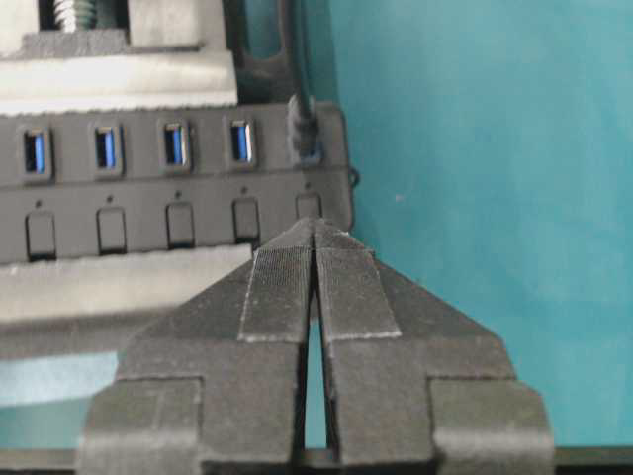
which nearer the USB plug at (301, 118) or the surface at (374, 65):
USB plug at (301, 118)
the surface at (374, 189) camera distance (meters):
0.27
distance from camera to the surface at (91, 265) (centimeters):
19
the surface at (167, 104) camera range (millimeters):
204
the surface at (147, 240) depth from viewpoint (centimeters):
20
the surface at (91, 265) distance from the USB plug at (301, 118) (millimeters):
79
